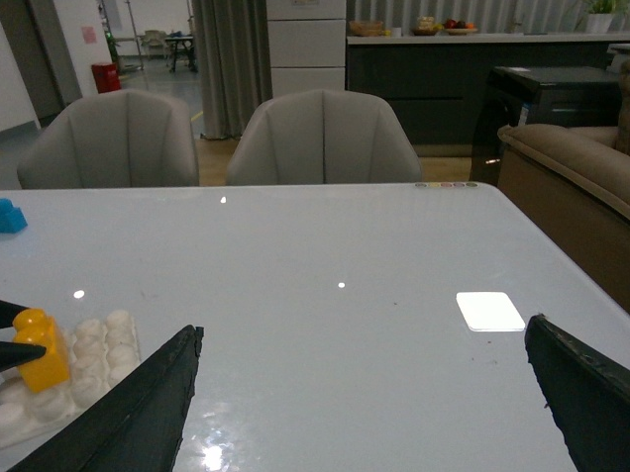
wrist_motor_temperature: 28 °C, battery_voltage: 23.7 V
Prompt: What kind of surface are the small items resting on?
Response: A glossy white tabletop

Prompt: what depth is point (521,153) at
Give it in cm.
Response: 157.9

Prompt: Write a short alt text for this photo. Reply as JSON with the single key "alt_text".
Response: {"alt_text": "A shiny white table with a few colourful items at its left side, with padded chairs and a kitchen-like area behind it."}

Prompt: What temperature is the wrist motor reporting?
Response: The wrist motor is reporting 28 °C.

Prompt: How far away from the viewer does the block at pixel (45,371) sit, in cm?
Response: 35.9

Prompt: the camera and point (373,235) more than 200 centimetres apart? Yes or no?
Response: no

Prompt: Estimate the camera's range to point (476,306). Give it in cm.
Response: 52.1

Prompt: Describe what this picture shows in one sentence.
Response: A mostly empty glossy white table has a bumpy pale tray-like object and a yellow-orange block at its left, with a blue object farther back and grey chairs behind the table.

